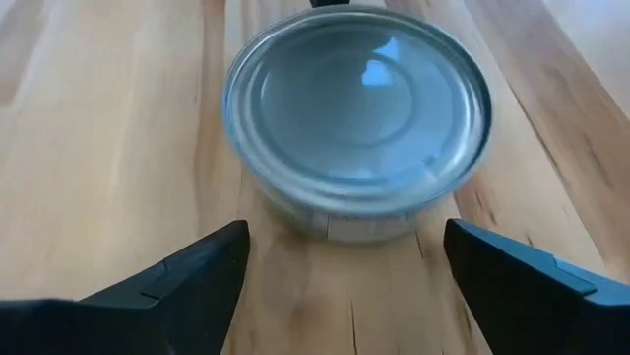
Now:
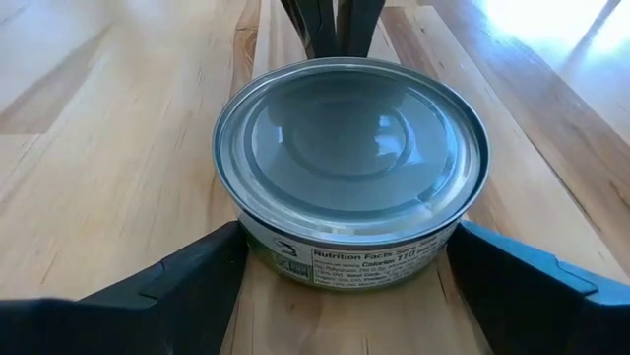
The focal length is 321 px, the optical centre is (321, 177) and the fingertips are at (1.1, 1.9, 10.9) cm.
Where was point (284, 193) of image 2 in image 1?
[294, 160]
